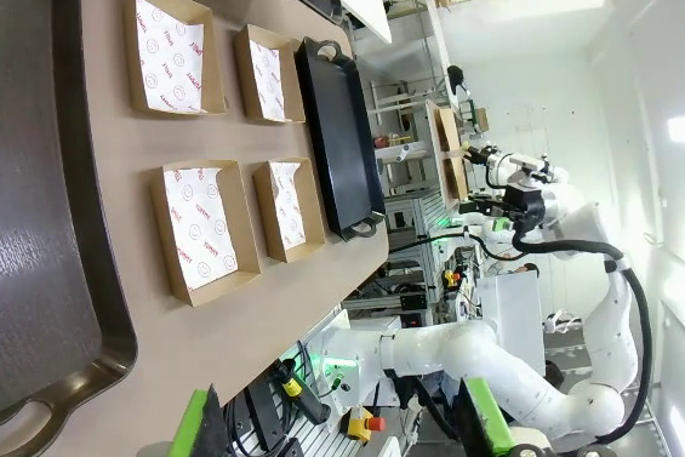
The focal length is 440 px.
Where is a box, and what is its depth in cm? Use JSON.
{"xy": [228, 177], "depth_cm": 50.9}
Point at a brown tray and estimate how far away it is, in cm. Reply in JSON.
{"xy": [51, 340], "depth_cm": 28.2}
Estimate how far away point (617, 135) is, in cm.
377.4
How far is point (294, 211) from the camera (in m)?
0.68
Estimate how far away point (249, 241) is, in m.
0.52
